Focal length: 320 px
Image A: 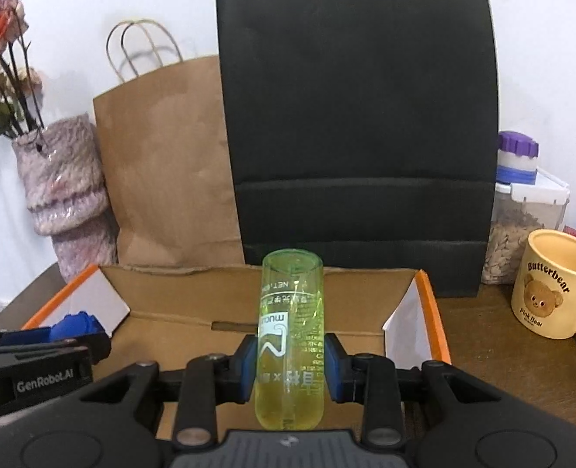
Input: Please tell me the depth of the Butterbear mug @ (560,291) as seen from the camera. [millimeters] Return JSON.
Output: {"result_mm": 211}
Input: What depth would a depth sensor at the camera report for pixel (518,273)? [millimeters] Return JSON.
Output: {"result_mm": 272}
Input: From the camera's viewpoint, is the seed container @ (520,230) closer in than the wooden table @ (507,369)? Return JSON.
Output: {"result": false}
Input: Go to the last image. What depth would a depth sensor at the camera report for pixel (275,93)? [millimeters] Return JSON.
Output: {"result_mm": 270}
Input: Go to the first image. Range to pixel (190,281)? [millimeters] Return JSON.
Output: {"result_mm": 296}
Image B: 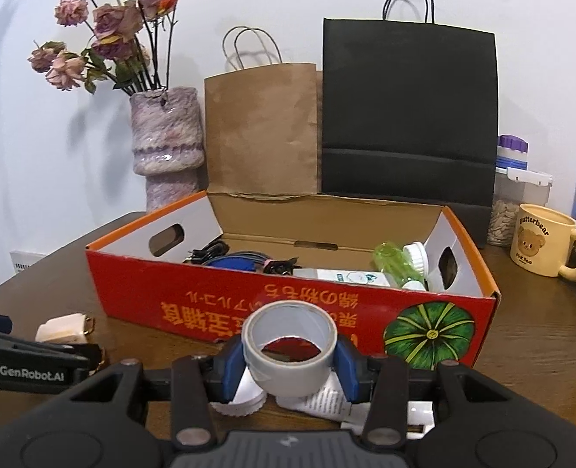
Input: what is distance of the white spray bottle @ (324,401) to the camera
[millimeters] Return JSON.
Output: {"result_mm": 159}
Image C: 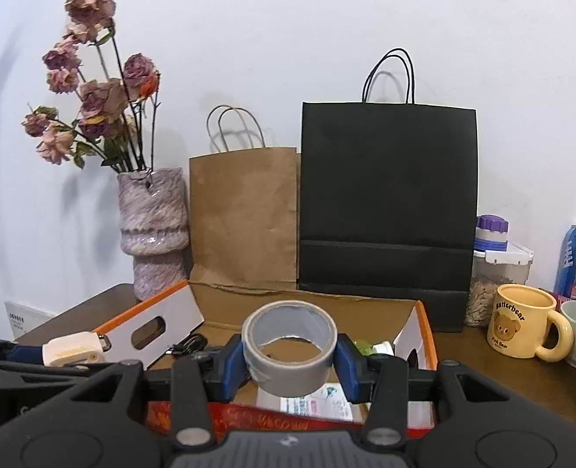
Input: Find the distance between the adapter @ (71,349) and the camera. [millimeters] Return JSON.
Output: {"result_mm": 159}
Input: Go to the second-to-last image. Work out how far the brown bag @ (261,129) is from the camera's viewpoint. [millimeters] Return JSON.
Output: {"result_mm": 506}
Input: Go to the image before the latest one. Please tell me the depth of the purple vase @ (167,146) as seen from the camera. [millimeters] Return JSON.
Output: {"result_mm": 500}
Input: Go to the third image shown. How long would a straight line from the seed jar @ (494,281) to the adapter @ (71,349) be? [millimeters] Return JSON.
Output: {"result_mm": 512}
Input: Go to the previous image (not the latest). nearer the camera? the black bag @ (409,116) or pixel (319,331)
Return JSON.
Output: {"result": "pixel (319,331)"}
